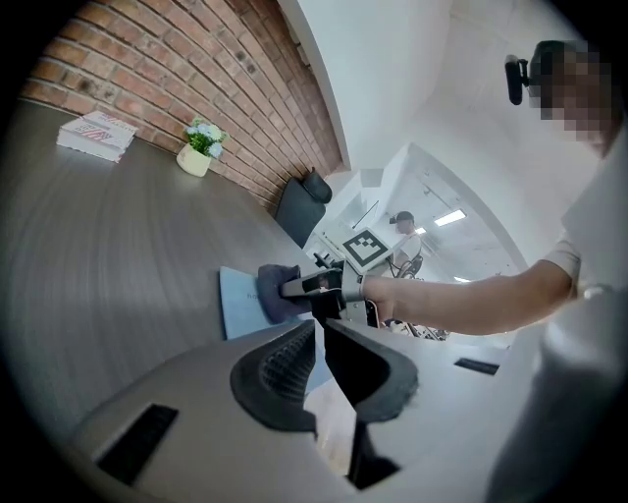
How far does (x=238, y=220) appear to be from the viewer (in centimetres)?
42.1

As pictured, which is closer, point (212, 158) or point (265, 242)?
point (265, 242)

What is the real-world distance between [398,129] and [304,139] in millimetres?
1120

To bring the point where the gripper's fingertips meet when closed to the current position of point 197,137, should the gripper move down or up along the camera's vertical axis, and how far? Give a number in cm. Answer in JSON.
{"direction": "up", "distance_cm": 40.3}

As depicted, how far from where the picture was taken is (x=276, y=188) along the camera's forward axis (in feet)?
3.145

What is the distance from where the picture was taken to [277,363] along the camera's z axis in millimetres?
64

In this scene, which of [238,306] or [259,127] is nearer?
[238,306]

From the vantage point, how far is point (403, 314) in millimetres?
186

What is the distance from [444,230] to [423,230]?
2.909ft

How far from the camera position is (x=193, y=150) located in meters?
0.349

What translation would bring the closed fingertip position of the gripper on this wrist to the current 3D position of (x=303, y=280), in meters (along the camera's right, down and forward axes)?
(-0.027, -0.004, 0.121)

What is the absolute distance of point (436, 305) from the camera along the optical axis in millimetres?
166

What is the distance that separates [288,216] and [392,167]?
1161 millimetres

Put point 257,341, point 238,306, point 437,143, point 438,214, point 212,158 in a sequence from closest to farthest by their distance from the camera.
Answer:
point 257,341
point 238,306
point 212,158
point 437,143
point 438,214

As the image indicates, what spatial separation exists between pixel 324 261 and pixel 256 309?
1.051 m

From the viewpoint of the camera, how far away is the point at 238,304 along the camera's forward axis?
192 millimetres

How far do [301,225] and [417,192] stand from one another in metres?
3.384

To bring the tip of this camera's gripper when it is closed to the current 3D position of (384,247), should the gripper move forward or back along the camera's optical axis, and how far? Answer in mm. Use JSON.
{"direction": "forward", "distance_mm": 101}

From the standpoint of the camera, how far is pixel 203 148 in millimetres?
361

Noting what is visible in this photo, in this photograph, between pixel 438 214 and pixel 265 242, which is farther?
pixel 438 214

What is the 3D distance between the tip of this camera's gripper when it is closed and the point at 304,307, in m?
0.132

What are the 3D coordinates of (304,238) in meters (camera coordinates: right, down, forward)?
(-0.096, -0.094, 1.259)

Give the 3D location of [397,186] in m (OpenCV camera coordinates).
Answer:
(2.157, -1.664, 3.451)

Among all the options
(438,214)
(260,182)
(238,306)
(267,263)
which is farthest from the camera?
(438,214)

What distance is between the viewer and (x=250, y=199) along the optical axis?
0.677 m

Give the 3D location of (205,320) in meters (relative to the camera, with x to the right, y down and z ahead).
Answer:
(-0.132, 0.085, 0.143)

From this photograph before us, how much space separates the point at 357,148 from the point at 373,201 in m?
1.756
